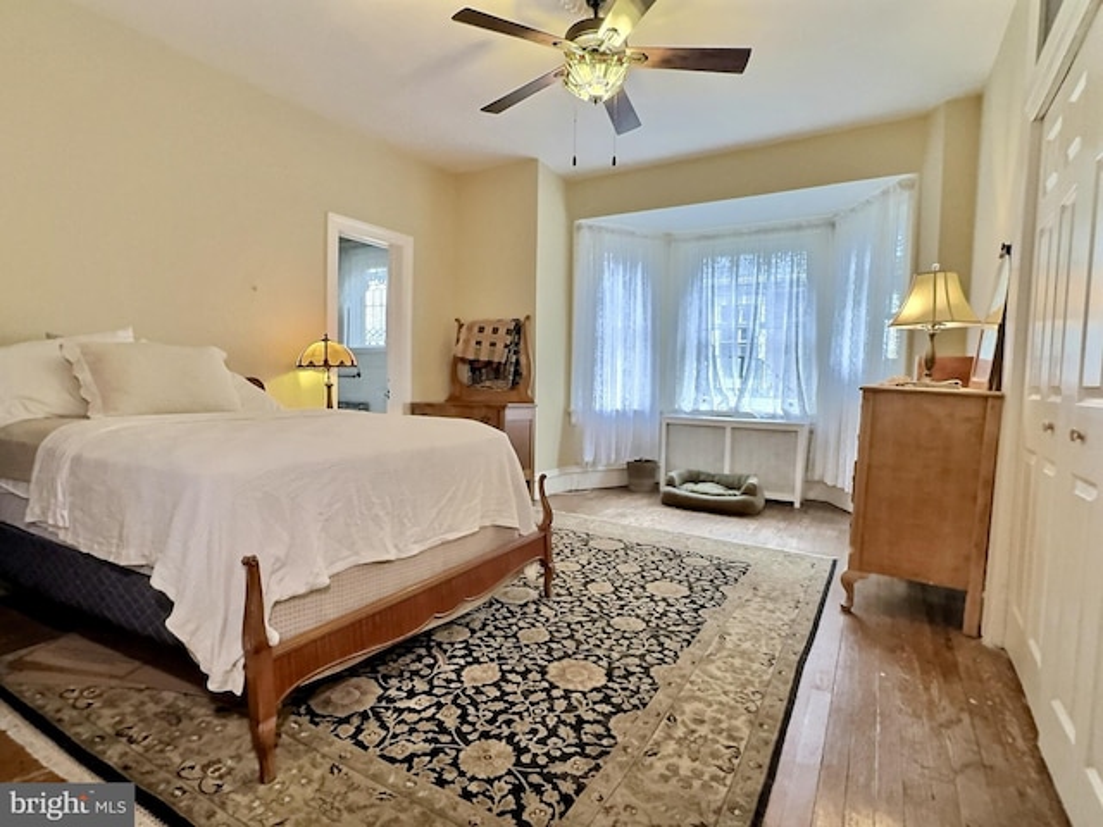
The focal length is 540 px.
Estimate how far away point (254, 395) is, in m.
3.010
